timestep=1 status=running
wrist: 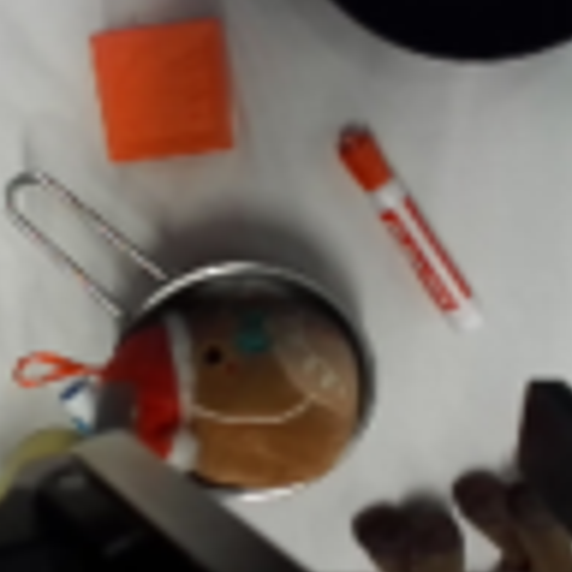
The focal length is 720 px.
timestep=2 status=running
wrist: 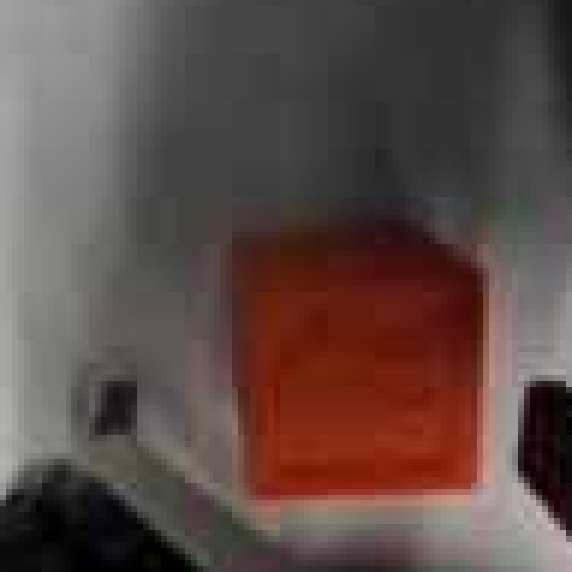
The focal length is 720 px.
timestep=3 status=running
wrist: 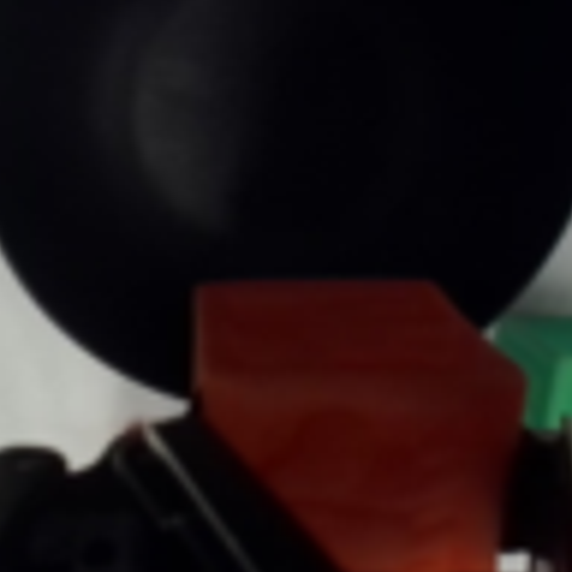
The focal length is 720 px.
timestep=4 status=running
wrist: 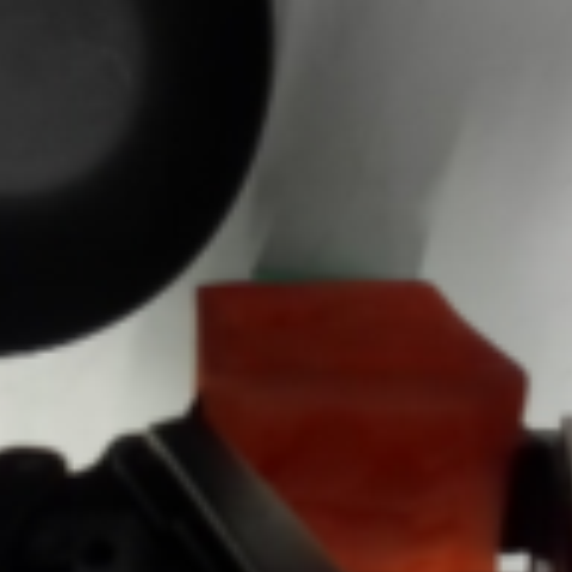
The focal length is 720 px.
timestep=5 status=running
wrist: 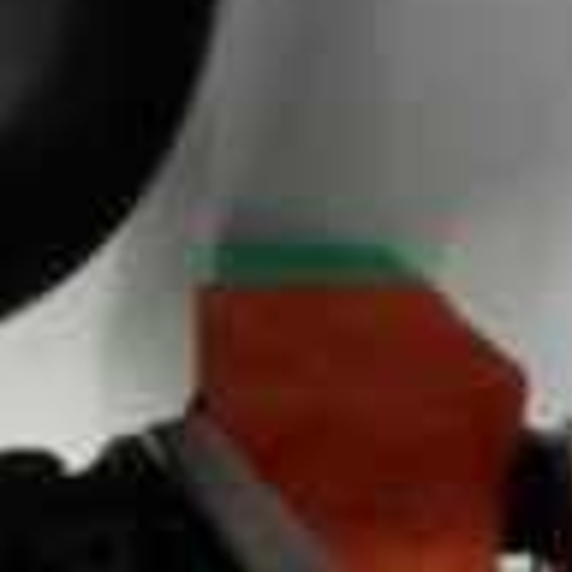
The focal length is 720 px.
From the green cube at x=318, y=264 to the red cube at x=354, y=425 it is 0.089 m.
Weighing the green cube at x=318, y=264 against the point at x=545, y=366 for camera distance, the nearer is the green cube at x=318, y=264.
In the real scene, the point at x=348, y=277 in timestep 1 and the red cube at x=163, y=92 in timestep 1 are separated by 0.145 m, point to point.
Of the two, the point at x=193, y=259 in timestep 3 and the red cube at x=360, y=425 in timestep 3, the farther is the point at x=193, y=259 in timestep 3.
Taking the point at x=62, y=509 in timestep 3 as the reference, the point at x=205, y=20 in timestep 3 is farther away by 0.148 m.
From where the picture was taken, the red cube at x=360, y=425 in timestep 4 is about 0.119 m away.
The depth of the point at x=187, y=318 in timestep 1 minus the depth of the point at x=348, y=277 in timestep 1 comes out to -0.059 m.
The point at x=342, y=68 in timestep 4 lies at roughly 0.254 m from the camera.
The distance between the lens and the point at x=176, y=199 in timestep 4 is 0.226 m.
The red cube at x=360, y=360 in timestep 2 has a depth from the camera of 0.170 m.
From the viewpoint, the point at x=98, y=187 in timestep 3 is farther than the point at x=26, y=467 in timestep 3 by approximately 0.140 m.
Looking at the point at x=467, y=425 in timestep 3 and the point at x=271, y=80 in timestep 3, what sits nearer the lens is the point at x=467, y=425 in timestep 3.
